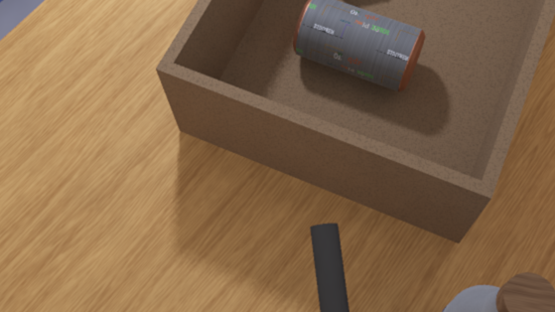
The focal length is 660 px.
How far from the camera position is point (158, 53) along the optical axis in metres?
0.721

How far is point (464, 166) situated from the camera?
648mm

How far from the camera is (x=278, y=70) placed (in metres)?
0.702

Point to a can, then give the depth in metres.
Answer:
(357, 42), 0.641 metres

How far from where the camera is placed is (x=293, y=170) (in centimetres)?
63.8

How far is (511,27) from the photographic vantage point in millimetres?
714

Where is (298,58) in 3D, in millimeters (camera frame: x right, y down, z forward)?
(23, -106, 708)

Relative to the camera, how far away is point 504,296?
368 mm

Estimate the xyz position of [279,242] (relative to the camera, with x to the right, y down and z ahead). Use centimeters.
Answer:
(0.2, 8.3, 62.6)

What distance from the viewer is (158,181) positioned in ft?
2.156

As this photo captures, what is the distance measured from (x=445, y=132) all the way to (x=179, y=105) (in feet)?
0.878

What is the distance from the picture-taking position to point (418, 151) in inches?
25.84
